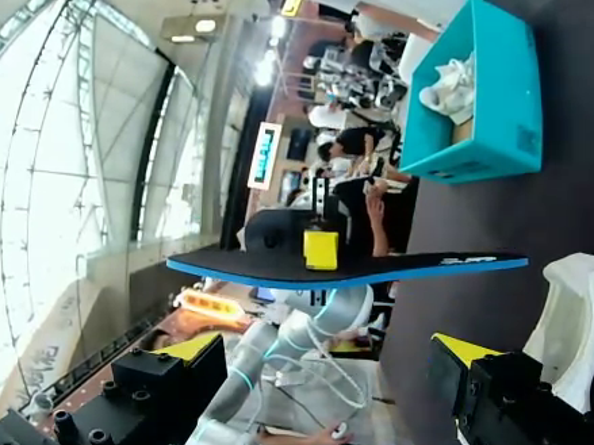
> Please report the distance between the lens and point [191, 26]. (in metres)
4.743 metres
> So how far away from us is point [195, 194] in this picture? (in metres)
6.814 metres
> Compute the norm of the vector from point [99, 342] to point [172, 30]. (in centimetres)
618.7 centimetres
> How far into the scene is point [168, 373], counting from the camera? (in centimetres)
6.8 centimetres
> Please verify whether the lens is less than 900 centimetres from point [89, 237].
yep
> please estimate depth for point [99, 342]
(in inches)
152.6 inches
